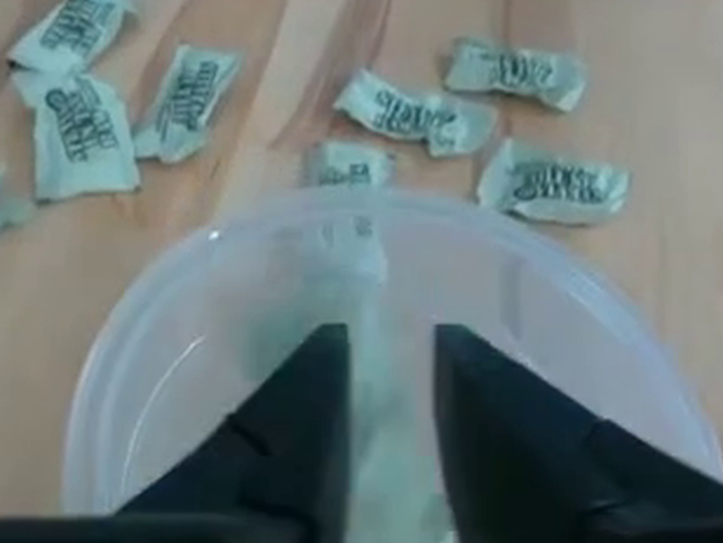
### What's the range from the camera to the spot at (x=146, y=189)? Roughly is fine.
Depth: 0.25 meters.

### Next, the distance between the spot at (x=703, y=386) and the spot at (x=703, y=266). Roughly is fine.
Around 0.05 meters.

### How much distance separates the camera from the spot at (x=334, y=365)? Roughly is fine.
0.09 meters or so.

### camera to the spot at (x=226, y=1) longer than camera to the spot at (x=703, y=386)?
Yes.

